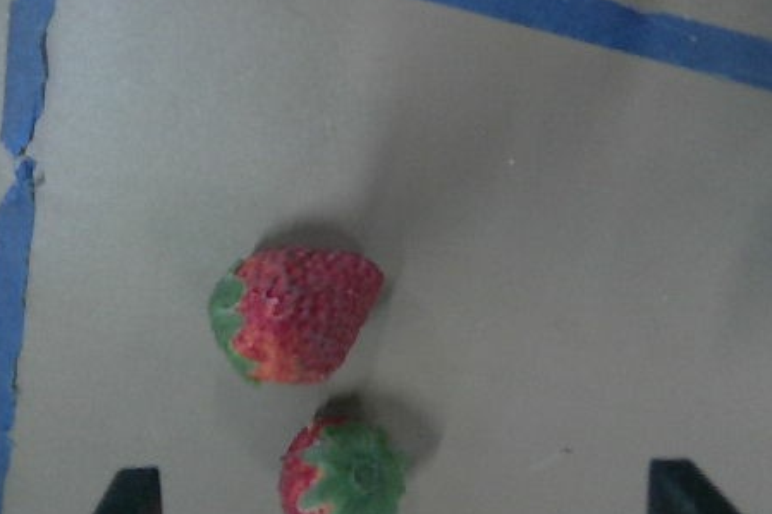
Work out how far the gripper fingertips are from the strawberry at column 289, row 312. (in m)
Around 0.041 metres to the strawberry at column 289, row 312.

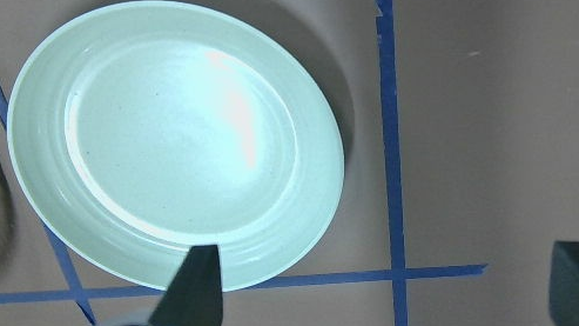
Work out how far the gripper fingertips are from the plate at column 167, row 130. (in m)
Around 0.215 metres to the plate at column 167, row 130.

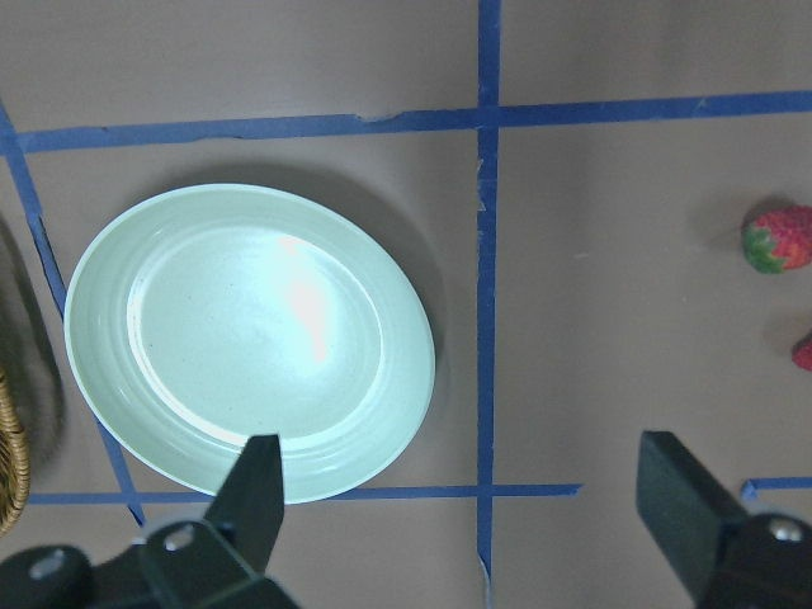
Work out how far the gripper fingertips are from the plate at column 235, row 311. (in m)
Around 0.202 metres to the plate at column 235, row 311.

